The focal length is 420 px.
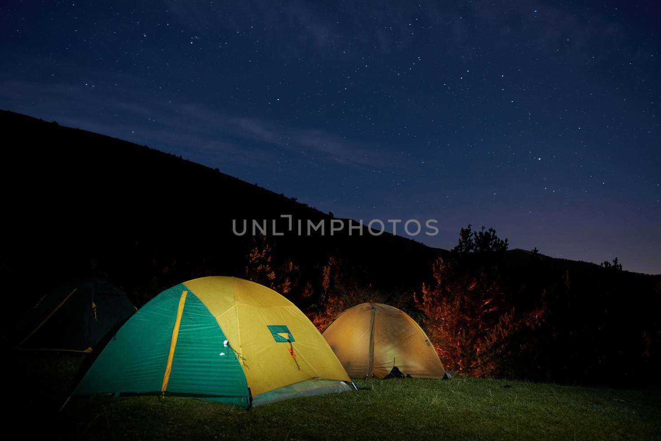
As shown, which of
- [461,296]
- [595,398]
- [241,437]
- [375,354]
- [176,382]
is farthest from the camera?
[461,296]

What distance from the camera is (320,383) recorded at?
23.0 feet

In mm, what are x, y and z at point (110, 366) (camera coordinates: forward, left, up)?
(6386, 3344, -2234)

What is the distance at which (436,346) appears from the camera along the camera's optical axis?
14.3 metres

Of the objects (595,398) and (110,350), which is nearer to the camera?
(110,350)

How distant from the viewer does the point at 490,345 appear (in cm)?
1262

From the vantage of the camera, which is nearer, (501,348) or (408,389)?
(408,389)

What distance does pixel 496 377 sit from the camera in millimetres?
12160

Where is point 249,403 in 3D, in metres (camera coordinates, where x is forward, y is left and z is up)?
(5.97, 1.15, -2.62)

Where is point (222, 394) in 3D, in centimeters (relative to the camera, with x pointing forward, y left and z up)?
(608, 157, -254)

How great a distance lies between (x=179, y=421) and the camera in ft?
17.8

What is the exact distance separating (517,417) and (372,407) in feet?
7.08

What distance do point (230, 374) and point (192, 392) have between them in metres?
0.58

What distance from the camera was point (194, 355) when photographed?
634cm

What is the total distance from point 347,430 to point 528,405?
142 inches

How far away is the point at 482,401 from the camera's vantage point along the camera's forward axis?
7.29 metres

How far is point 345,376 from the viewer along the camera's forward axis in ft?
24.9

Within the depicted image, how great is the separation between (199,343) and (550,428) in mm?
5141

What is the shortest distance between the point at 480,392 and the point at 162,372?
19.4ft

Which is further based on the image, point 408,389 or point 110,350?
point 408,389

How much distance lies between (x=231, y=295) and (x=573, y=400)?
6.54 meters

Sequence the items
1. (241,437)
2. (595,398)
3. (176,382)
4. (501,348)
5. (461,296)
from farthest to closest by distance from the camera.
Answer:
(461,296) > (501,348) > (595,398) > (176,382) > (241,437)

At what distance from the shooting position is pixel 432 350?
34.1 feet
